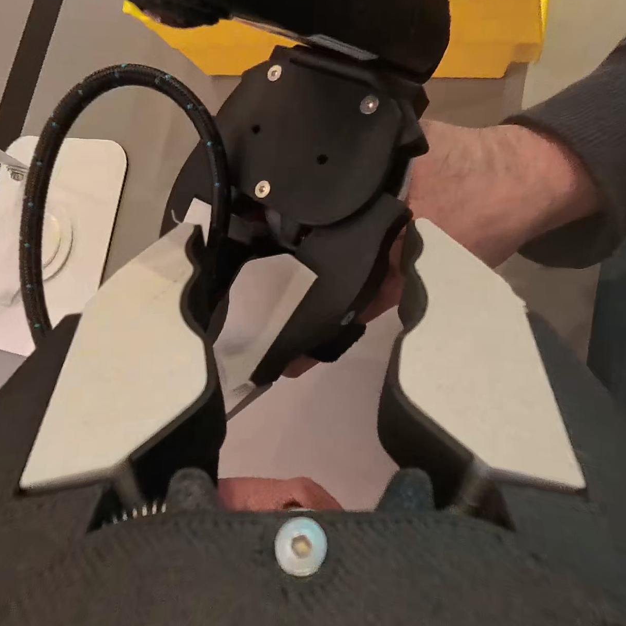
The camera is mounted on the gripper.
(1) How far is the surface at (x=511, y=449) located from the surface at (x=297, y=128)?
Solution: 107 mm.
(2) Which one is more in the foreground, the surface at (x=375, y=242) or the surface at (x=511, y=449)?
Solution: The surface at (x=511, y=449).
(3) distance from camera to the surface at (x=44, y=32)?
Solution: 436 mm.
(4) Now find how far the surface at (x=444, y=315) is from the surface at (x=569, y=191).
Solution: 111 mm.
